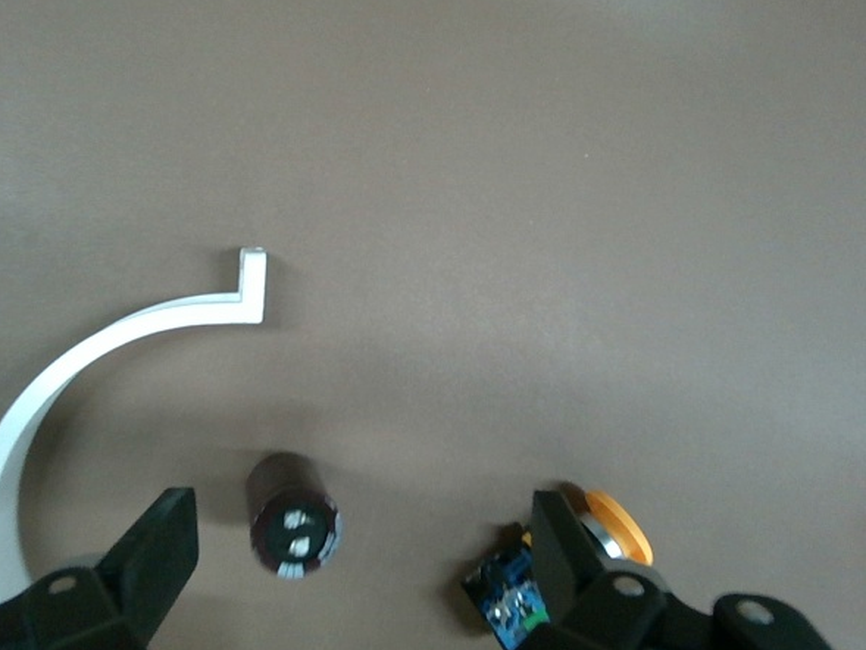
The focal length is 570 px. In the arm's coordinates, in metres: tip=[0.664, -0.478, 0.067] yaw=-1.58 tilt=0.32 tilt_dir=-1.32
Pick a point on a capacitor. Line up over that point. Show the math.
Capacitor: at (296, 521)
Going straight down, the gripper lands at: (321, 459)
Offset right in the image ≈ -0.016 m
Offset up in the image ≈ -0.007 m
Image right, in the arm's axes = (cos(yaw), sin(yaw)) = (cos(-1.58), sin(-1.58)) = (-0.009, -1.000)
Image up, in the arm's axes = (-sin(yaw), cos(yaw)) = (1.000, -0.009)
Move = offset right · image right + offset up · image up = -0.016 · (-0.009, -1.000) + (-0.007) · (1.000, -0.009) = (-0.007, 0.016) m
New position = tip + move = (0.664, -0.478) + (-0.007, 0.016) = (0.657, -0.462) m
Length of the move = √((-0.007)² + 0.016²) = 0.017 m
Lined up before moving (within 0.02 m)? 0.017 < 0.02, so yes
